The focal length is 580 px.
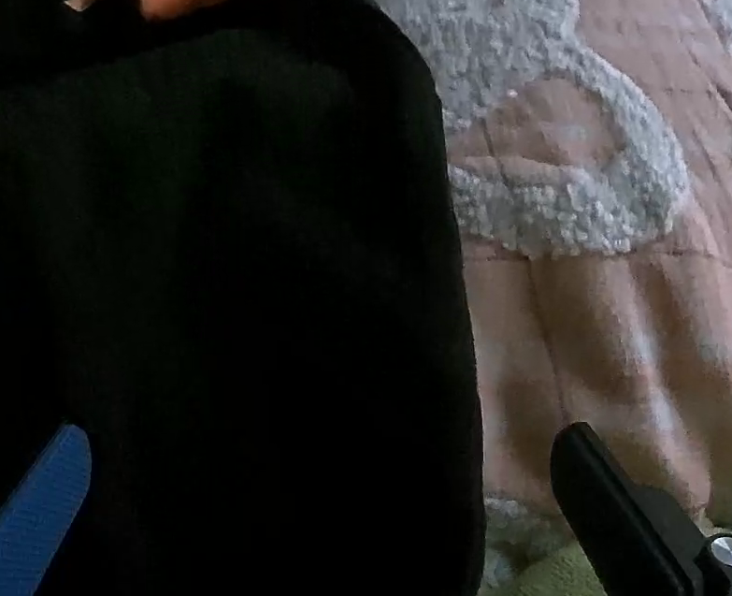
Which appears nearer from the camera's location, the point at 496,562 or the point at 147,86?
the point at 496,562

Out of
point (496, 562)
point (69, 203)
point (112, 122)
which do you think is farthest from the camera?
point (112, 122)

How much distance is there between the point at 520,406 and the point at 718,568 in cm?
8.5

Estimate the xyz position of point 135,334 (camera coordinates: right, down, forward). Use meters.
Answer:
(-0.066, 0.011, 0.156)

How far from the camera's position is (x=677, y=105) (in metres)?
0.181

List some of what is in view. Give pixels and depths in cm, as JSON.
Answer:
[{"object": "black garment", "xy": [137, 254], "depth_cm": 16.9}]

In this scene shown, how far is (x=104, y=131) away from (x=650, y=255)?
195mm

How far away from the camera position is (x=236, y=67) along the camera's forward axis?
204 millimetres

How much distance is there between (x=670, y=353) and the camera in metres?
0.143

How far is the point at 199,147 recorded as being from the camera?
0.611 feet

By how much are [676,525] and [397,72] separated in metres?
0.161

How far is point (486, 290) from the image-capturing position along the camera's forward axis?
0.162 metres

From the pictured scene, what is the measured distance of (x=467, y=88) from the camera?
197 millimetres

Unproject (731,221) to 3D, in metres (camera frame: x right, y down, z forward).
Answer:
(0.119, -0.023, 0.157)

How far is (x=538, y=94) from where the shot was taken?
18.9 cm

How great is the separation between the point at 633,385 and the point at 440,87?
0.125 m

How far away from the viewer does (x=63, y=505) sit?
0.302 ft

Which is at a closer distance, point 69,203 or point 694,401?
point 694,401
